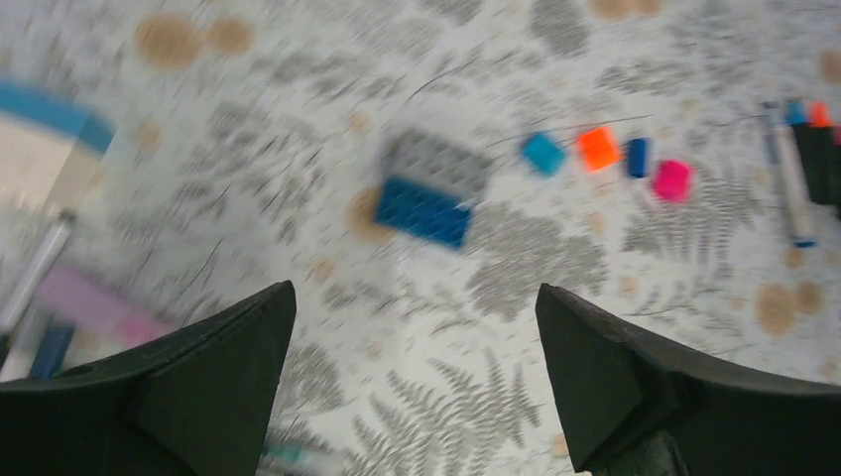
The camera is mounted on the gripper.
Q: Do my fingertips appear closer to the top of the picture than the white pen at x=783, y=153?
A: No
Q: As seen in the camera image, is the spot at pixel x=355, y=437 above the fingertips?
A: No
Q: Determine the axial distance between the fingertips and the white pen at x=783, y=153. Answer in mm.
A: Around 231 millimetres
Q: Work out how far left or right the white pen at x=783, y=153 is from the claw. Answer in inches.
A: Right 13.1 inches
